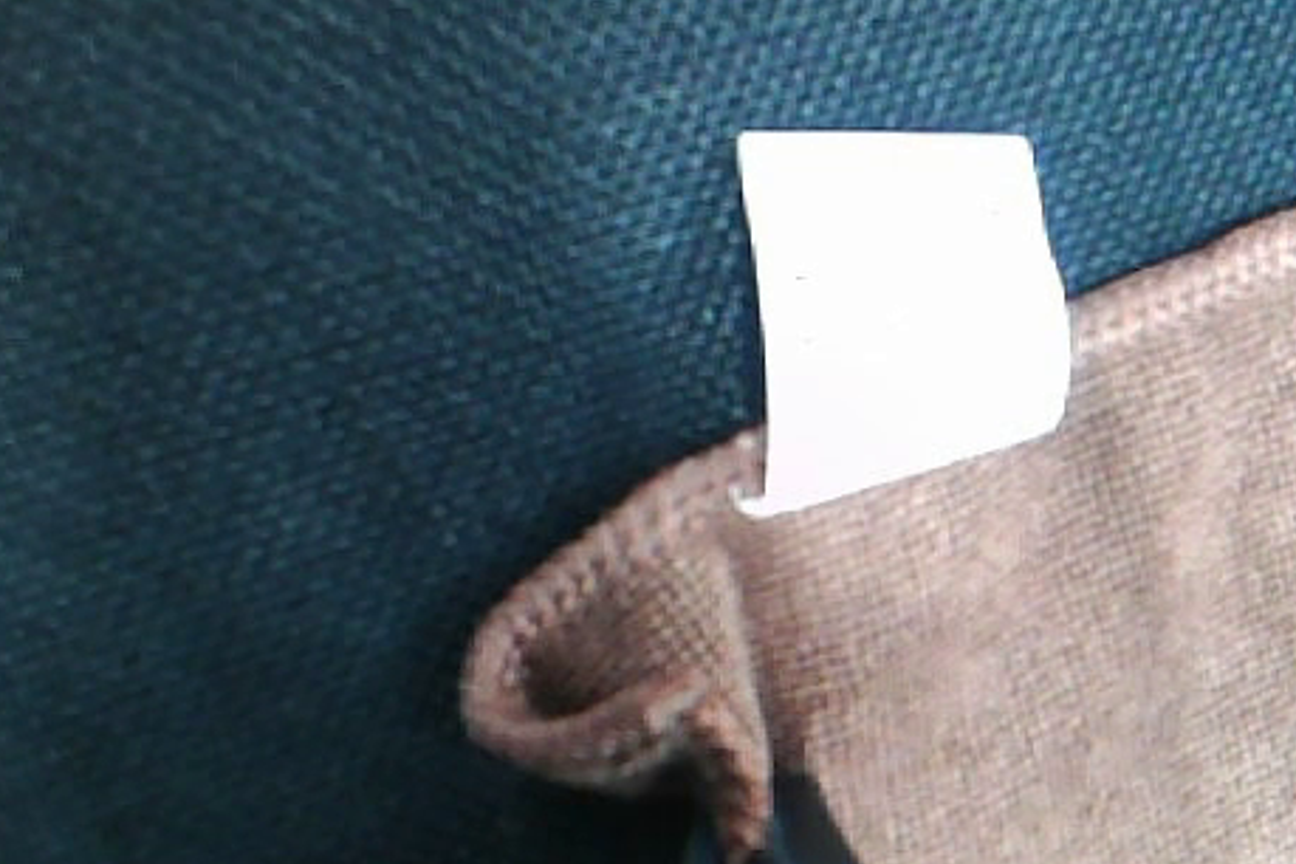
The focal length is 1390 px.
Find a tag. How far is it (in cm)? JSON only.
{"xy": [904, 317], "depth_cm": 11.6}
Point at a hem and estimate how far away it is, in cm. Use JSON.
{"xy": [619, 721], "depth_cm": 10.5}
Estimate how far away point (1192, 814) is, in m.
0.135
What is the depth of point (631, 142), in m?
0.108
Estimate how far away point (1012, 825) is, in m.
0.128
